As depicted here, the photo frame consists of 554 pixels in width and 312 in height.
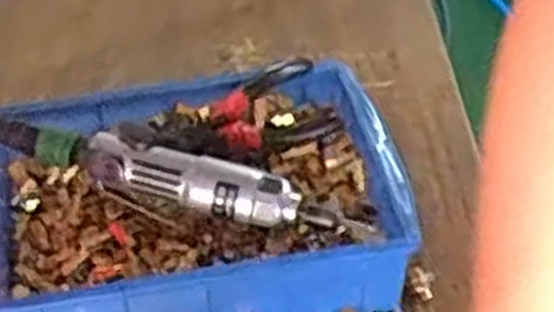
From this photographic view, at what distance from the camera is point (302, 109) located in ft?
2.512

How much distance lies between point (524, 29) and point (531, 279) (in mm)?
101

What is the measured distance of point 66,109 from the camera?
2.429 ft

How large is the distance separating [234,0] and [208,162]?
38.1 centimetres

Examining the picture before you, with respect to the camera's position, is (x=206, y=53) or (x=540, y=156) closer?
(x=540, y=156)

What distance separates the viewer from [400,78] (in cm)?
89.8

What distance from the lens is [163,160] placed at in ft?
2.186

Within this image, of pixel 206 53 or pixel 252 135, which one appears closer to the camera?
pixel 252 135

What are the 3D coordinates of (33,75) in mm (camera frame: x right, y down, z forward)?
(-229, -76, 905)

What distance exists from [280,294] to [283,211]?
0.184 feet

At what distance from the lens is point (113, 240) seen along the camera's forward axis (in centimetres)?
69.2

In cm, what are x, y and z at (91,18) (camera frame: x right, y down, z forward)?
(-18.1, -13.4, 94.4)

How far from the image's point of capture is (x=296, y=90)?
758mm

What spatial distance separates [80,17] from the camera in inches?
36.97

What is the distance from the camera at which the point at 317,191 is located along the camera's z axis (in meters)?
0.721

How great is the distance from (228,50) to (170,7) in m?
0.104

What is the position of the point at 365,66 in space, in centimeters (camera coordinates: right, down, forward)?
(8.0, -8.0, 90.5)

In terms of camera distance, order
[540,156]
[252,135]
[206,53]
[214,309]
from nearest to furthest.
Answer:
[540,156] < [214,309] < [252,135] < [206,53]

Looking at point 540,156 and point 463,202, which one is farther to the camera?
point 463,202

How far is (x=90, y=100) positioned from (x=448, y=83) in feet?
1.065

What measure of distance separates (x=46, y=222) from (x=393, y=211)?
0.249m

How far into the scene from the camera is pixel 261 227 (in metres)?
0.665

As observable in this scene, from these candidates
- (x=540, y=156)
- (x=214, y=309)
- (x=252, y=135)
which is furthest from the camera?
(x=252, y=135)
